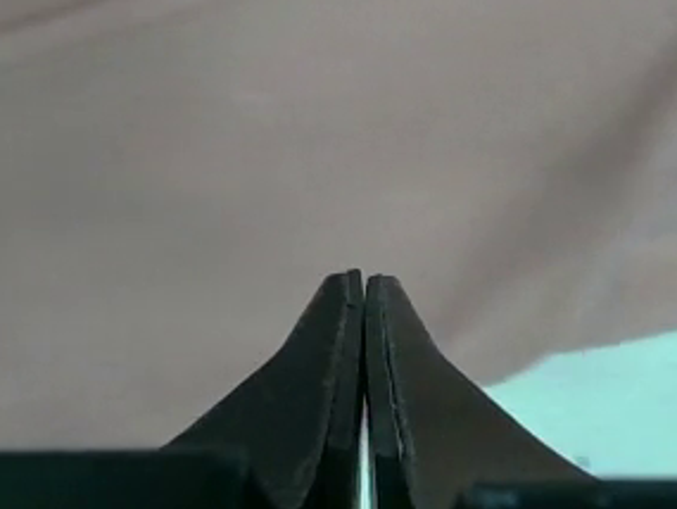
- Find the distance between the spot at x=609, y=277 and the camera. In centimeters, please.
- About 24.4 cm.
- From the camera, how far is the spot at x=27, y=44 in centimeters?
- About 18.9 cm.
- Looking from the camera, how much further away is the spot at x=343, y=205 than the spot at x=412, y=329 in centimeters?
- About 10.0 cm.
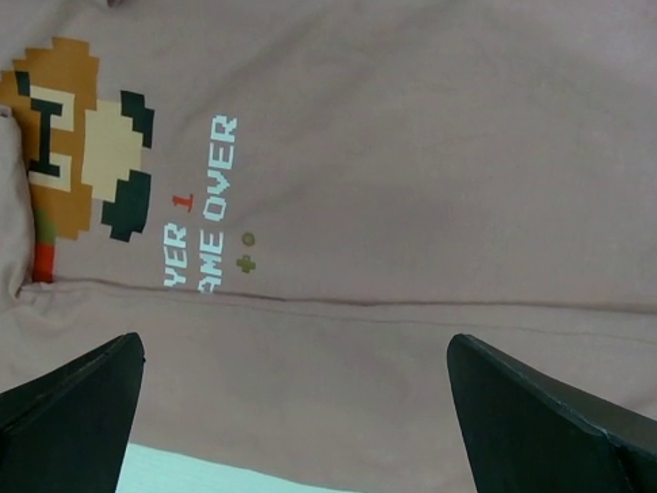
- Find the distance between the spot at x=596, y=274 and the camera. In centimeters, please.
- About 26.7 cm.
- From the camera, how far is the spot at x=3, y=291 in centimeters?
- About 31.3 cm.
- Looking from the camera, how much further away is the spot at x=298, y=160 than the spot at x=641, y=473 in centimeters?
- About 20.9 cm.
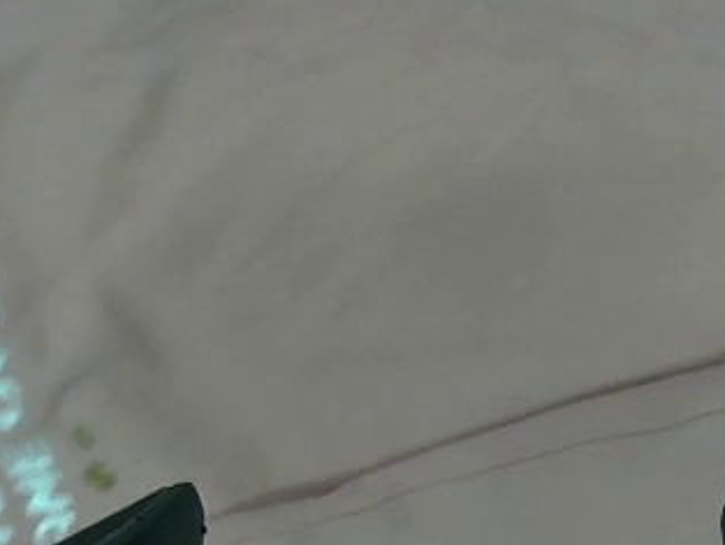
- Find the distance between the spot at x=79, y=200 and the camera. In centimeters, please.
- About 25.9 cm.
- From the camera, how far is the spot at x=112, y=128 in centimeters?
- About 25.5 cm.
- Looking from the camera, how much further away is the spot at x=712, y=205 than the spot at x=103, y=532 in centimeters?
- About 11.7 cm.
